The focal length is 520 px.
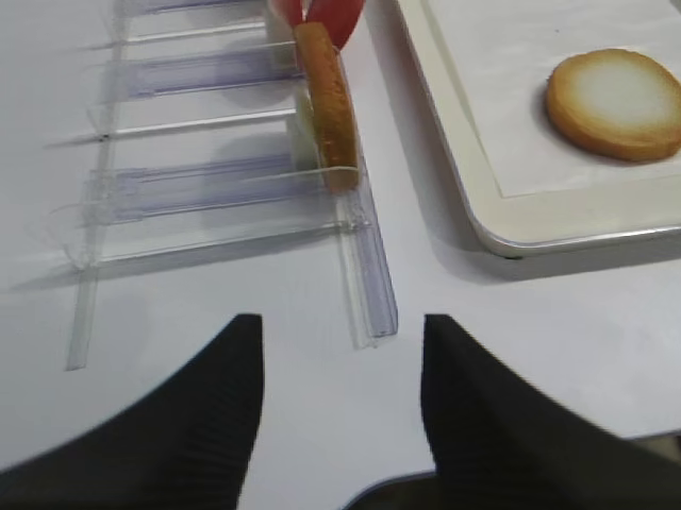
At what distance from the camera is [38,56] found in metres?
0.440

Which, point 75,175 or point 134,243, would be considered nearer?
point 134,243

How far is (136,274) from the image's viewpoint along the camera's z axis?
0.320m

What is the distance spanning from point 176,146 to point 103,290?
118 millimetres

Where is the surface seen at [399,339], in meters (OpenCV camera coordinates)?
(0.032, 0.061, 0.292)

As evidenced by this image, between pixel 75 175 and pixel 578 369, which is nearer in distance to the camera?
pixel 578 369

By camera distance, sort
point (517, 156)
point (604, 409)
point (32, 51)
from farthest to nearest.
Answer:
point (32, 51), point (517, 156), point (604, 409)

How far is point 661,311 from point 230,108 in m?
0.315

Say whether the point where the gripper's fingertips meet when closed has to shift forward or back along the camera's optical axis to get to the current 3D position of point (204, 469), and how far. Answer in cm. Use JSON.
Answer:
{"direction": "back", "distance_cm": 4.8}

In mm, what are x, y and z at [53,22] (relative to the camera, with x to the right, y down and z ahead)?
(-256, -185, 467)

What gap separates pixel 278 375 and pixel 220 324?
46 mm

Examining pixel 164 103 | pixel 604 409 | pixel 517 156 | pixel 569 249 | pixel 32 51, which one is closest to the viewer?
pixel 604 409

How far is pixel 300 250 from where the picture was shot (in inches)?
12.84

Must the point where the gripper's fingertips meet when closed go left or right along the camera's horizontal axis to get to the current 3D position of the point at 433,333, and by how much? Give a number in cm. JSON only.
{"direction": "right", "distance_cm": 1.8}

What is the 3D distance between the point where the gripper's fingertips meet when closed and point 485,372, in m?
0.040

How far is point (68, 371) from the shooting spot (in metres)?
0.288

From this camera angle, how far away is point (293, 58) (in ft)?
1.337

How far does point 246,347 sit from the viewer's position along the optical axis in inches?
3.95

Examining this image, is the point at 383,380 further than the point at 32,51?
No

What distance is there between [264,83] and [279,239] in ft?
0.486

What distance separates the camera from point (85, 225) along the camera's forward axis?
34.1 centimetres

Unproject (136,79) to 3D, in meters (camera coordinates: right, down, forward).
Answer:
(-0.164, -0.121, 0.420)

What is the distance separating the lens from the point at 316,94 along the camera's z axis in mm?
269

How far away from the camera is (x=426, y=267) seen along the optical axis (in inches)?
12.47

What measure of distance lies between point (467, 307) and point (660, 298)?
0.358ft

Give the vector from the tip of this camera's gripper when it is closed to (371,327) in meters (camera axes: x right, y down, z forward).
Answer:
(0.016, 0.028, 0.175)

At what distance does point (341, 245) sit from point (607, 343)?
0.523ft
